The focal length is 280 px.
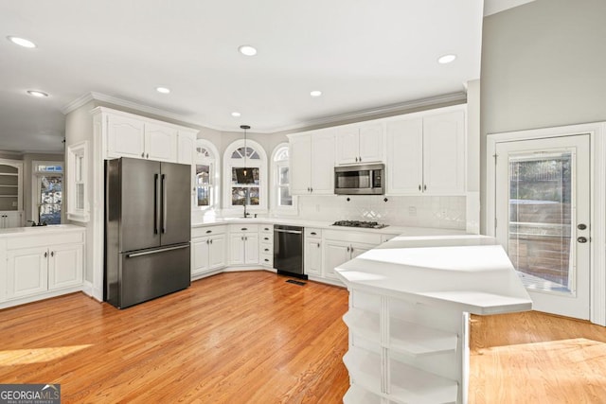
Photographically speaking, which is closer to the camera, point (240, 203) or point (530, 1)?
point (530, 1)

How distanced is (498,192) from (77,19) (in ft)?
14.6

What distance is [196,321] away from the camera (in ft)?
9.70

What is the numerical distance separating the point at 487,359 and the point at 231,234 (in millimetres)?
3780

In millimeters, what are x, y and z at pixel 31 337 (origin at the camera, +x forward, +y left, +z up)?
(2625, 2554, -1275)

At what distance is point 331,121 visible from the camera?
474 centimetres

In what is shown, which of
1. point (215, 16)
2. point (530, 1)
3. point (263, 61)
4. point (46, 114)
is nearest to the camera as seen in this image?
point (215, 16)

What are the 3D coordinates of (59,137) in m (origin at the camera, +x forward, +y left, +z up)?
(6.28, 5.49, 1.45)

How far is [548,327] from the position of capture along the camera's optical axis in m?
2.84

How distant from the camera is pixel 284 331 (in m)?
2.72

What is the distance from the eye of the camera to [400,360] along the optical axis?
151cm

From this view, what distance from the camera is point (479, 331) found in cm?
273

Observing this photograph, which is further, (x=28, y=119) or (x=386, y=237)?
(x=28, y=119)

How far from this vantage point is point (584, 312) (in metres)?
2.97

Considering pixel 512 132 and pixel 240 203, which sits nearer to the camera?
pixel 512 132

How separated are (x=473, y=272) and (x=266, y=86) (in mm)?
2944

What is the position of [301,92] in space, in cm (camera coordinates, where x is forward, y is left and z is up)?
(357, 2, 141)

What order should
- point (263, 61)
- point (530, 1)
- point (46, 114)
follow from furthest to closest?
point (46, 114) > point (530, 1) > point (263, 61)

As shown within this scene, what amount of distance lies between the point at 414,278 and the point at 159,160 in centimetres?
381

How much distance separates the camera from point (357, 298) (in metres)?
1.71

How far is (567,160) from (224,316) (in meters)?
4.13

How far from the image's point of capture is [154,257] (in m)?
3.59

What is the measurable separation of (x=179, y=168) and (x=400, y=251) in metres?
3.17
